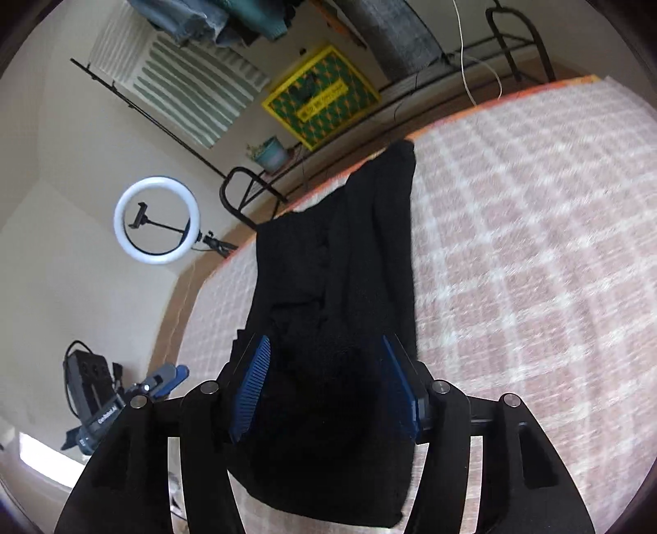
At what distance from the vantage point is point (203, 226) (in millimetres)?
1894

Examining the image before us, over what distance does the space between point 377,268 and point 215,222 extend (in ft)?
6.265

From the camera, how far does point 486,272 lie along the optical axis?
0.171 m

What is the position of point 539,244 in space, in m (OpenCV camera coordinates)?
(0.170, -0.022, 0.146)

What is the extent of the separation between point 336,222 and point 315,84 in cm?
65.7

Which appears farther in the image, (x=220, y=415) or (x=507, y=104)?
(x=507, y=104)

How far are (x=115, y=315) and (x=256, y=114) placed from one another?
229.5cm

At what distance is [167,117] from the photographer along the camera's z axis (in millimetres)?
780

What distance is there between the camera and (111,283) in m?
1.899

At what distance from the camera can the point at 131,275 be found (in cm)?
210.6

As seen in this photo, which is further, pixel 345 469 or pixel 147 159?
pixel 147 159

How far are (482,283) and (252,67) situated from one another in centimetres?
96.0

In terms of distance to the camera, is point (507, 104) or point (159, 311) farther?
point (159, 311)

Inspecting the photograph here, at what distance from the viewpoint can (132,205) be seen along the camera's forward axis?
1.580 feet

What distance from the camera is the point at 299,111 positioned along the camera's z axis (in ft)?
2.421

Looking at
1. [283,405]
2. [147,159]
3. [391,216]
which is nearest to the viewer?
[283,405]

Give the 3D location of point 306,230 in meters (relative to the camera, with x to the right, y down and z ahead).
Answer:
(-0.030, -0.063, 0.381)

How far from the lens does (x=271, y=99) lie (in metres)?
0.704

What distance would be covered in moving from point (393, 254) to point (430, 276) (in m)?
0.043

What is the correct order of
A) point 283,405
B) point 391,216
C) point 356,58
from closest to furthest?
point 283,405 < point 391,216 < point 356,58

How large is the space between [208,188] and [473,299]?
5.891 ft

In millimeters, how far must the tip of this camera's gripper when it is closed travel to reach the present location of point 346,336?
89

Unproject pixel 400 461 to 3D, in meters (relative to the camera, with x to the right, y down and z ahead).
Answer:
(0.052, 0.131, 0.134)

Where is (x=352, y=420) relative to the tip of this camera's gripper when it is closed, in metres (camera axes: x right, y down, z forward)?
(0.020, 0.078, 0.043)

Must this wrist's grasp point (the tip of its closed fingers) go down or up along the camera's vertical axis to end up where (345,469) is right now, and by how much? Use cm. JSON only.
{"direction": "down", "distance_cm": 11.5}

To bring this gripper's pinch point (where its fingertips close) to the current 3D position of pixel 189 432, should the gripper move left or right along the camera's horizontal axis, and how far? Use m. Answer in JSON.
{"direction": "left", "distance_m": 0.039}

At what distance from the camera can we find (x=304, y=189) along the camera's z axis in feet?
4.037
